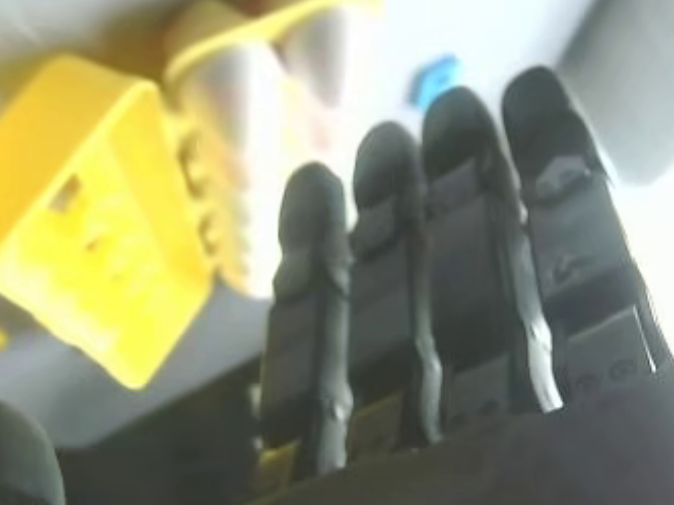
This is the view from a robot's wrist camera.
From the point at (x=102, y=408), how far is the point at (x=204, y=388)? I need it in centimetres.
~15.6 cm
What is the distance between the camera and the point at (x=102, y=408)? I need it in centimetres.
~60.5 cm
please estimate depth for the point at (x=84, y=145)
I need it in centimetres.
~22.2 cm
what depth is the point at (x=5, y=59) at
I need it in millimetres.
~236 mm
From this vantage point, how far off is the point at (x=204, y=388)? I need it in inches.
~29.4 in
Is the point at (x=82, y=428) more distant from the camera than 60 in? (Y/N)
N
